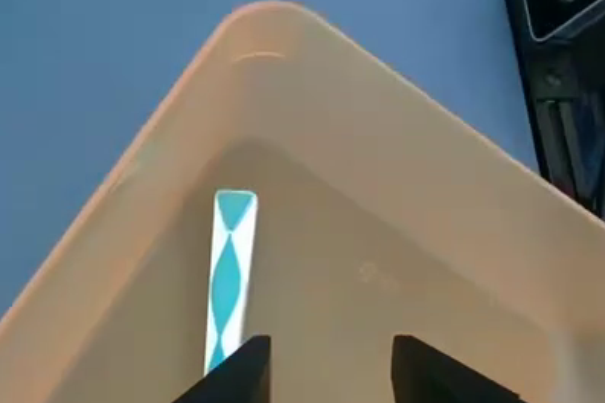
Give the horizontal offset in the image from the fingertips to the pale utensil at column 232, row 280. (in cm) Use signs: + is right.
-2.8
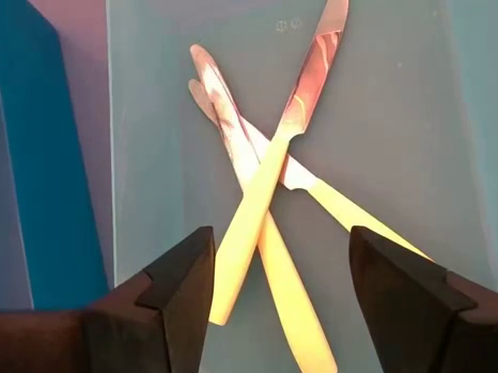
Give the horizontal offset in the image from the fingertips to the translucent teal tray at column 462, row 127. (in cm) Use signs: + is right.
+11.0
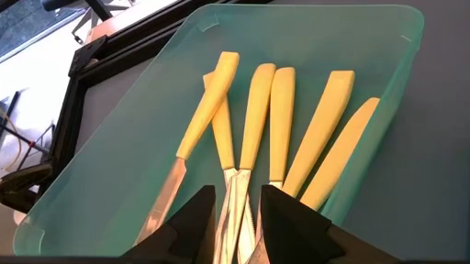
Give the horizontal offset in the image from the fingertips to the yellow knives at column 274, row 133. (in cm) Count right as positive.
+4.0
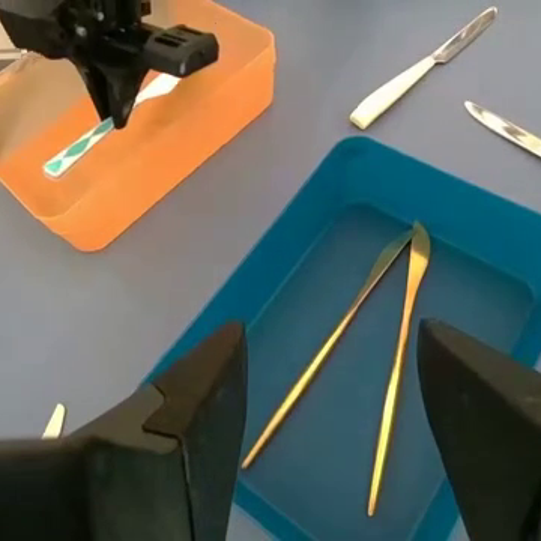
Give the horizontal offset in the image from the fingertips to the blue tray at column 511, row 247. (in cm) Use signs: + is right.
+15.6
